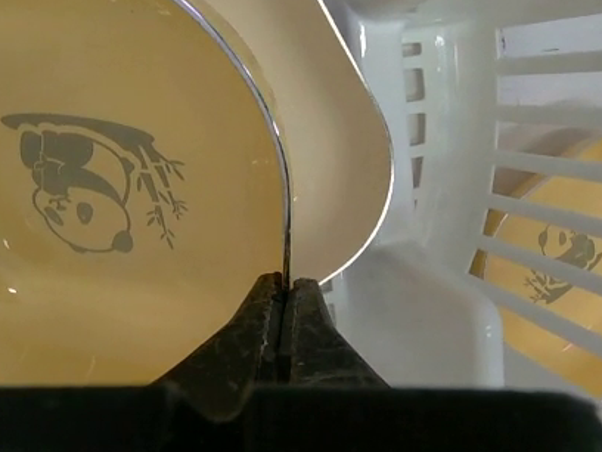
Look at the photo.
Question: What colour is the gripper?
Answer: Black

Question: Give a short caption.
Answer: A gripper at the edge of a panda plate beside a white basket.

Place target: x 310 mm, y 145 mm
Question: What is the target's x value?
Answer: The target's x value is 310 mm.

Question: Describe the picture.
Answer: A dark gripper is at the rim of a yellowish plate with a panda drawing, next to a white slatted basket and other dishes.

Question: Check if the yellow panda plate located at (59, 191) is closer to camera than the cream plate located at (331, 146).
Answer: Yes.

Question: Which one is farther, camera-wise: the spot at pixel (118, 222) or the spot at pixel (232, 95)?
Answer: The spot at pixel (118, 222).

